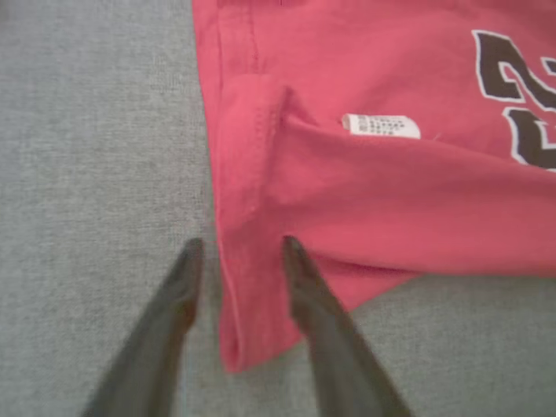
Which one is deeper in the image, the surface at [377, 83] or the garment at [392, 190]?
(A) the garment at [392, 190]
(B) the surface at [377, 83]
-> (B) the surface at [377, 83]
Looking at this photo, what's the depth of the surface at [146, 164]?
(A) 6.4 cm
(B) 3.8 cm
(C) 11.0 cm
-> (C) 11.0 cm
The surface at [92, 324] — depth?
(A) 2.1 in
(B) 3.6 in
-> (B) 3.6 in
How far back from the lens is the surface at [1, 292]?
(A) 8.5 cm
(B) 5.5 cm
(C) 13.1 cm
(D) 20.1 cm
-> (A) 8.5 cm
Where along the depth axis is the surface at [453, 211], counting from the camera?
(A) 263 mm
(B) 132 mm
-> (B) 132 mm
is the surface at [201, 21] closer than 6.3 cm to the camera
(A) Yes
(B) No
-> (B) No
